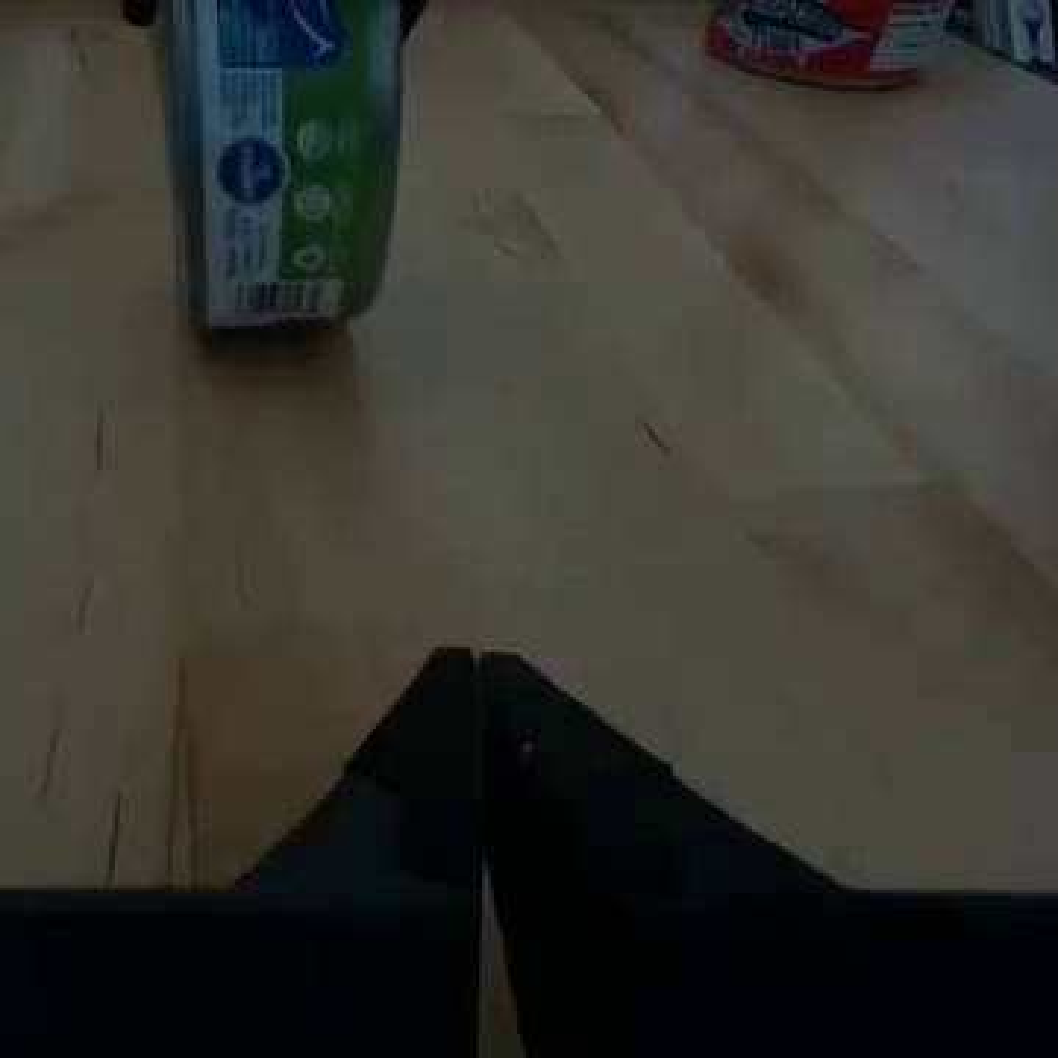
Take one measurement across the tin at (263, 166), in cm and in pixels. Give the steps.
True span ≈ 3.9 cm
Endpoints: (171, 166), (398, 166)
Apparent span = 398 - 171 = 227 px
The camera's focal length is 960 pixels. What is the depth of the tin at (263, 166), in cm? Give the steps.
Distance from the camera = focal length × true span / apparent span = 960 × 3.9 / 227 = 16.5 cm
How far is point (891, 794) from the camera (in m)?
0.123
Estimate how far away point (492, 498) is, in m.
0.163
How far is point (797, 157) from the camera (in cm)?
29.2
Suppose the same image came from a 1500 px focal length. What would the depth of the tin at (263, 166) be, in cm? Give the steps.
Distance from the camera = focal length × true span / apparent span = 1500 × 3.9 / 227 = 25.8 cm
